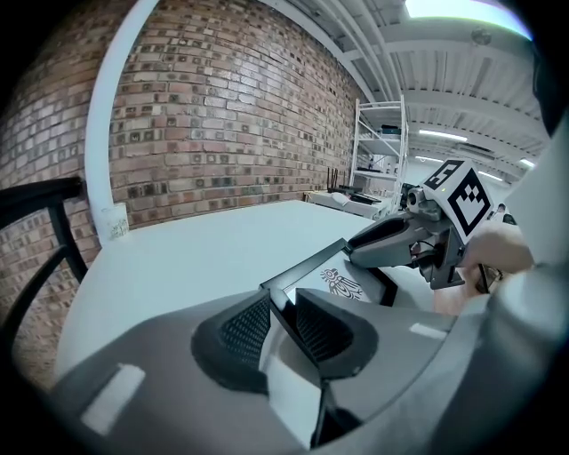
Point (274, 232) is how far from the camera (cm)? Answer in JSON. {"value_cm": 32.8}
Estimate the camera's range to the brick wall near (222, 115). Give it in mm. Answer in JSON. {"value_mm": 533}
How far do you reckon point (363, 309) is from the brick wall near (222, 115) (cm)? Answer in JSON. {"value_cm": 85.7}
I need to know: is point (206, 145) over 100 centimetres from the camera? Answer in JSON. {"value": false}
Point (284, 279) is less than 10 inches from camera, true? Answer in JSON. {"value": true}
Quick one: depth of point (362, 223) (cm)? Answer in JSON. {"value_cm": 43.6}
